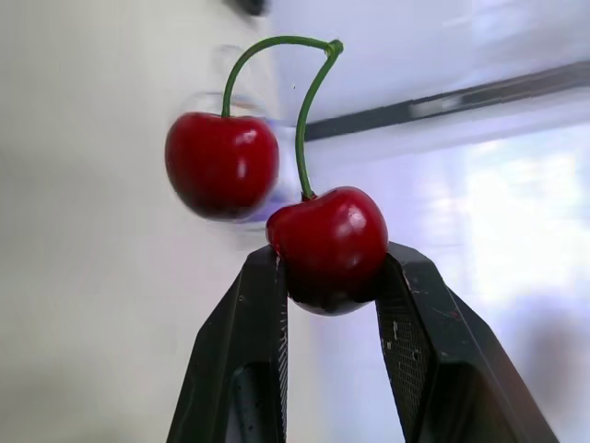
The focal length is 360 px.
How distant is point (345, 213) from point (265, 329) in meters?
0.033

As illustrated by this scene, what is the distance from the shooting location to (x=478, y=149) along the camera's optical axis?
69.0 centimetres

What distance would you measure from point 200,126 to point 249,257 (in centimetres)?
3.4

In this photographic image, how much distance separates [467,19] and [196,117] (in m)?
0.793

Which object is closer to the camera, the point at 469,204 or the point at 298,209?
the point at 298,209

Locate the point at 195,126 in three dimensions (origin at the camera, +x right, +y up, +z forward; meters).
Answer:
(-0.025, 0.023, 0.088)

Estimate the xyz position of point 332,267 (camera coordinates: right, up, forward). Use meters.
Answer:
(0.008, -0.010, 0.080)

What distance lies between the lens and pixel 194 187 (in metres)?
0.089

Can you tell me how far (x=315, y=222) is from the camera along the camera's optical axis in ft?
0.267

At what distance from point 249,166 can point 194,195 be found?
0.015 meters

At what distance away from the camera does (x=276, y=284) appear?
0.243 ft

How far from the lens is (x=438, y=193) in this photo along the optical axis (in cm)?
70.7

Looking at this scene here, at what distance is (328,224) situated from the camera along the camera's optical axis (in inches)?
3.18

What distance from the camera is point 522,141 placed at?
670 millimetres

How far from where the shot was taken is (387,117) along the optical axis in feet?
2.386

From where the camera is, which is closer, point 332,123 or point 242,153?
point 242,153

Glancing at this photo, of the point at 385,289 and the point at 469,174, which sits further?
the point at 469,174

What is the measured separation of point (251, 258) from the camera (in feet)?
0.277

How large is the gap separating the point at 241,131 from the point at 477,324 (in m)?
0.066

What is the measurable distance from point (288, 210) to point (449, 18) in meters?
0.796

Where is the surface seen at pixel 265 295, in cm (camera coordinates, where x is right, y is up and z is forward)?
(-0.6, -1.4, 7.1)
